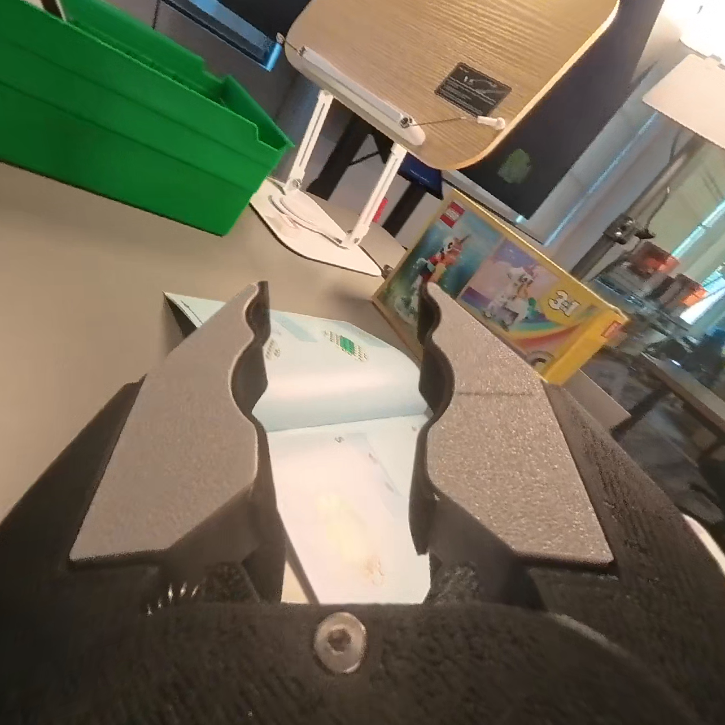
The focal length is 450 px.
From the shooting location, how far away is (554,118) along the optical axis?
6.134ft

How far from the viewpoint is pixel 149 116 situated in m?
0.298

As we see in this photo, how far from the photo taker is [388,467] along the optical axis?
0.279 m

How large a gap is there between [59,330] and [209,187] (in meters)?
0.193

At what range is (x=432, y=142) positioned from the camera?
445mm

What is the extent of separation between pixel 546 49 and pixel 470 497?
49.2cm

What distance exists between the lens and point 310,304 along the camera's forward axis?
397 millimetres

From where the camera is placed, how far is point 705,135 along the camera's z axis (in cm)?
57.2

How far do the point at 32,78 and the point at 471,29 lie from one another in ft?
1.329

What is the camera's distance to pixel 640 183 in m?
4.653

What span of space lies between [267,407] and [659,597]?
0.198 meters

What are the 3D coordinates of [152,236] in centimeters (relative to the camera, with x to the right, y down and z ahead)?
(-15.9, -9.6, 32.8)

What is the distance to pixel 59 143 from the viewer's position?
292 mm

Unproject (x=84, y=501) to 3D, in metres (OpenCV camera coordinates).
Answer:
(-0.043, 0.021, 0.070)

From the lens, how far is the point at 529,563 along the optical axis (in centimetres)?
6.5

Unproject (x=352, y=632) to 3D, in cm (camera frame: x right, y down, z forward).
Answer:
(-0.1, 3.1, 5.5)
